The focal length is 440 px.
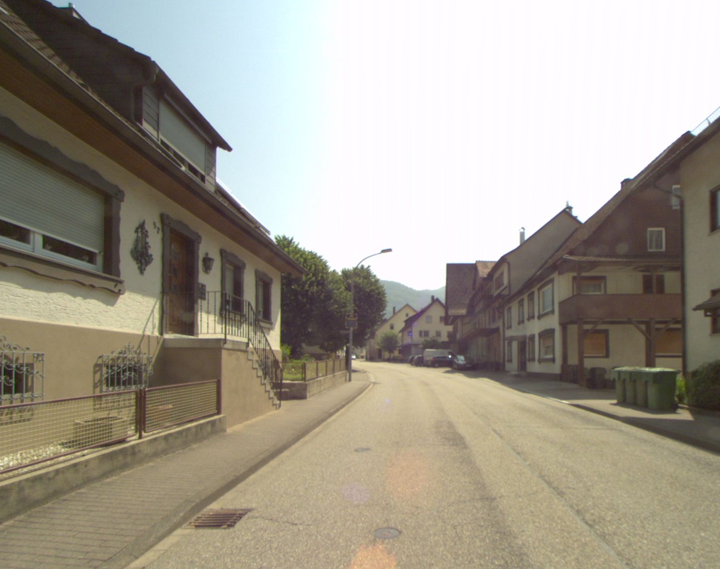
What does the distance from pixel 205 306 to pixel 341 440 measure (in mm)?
4352

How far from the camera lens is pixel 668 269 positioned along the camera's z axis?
19253 millimetres

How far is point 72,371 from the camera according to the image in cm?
639

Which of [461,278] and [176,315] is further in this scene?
[461,278]

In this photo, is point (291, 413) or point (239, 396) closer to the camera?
point (239, 396)

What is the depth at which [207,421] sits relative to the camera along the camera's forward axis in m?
8.05

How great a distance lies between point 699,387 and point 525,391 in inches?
387

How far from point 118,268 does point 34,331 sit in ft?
6.14

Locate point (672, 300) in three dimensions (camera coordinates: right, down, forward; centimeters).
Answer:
(1363, 65, 1795)

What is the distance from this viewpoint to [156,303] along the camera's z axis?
8.49m

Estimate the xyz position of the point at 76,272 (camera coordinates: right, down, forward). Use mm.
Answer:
(-4033, -103, 6927)

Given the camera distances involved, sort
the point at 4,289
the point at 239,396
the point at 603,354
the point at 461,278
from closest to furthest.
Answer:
the point at 4,289 < the point at 239,396 < the point at 603,354 < the point at 461,278

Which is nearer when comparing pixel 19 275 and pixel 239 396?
pixel 19 275

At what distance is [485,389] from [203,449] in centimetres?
1563

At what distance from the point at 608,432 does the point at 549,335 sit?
14.3 meters

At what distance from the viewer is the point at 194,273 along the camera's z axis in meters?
9.89

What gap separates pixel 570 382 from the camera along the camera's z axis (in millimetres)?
19384

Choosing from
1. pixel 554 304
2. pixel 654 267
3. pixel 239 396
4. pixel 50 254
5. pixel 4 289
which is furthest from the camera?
pixel 554 304

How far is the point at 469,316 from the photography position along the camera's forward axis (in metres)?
57.8

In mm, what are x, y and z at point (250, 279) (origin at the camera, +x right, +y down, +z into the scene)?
(-3014, -60, 13058)

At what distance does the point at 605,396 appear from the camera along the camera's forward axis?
1659 cm

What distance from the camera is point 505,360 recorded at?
3485cm

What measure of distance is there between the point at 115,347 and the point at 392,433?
5252mm
